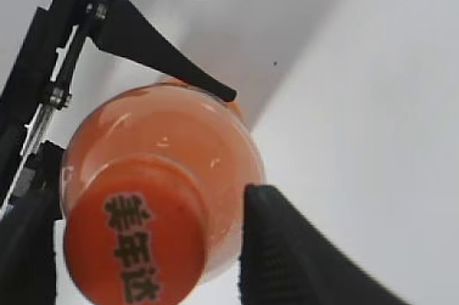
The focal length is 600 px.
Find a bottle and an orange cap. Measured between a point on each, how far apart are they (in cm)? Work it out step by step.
Bottle: at (161, 162), depth: about 13.0 cm
Orange cap: at (134, 241), depth: about 12.0 cm
Offset in the image plane: about 1.6 cm
Depth offset = 13.0 - 12.0 = 1.0 cm
Distance = sqrt(offset in the image plane^2 + depth offset^2) = sqrt(1.6^2 + 1.0^2) = 1.9 cm
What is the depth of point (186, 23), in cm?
34.8
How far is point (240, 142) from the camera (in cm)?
17.6
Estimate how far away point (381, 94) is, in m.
0.335
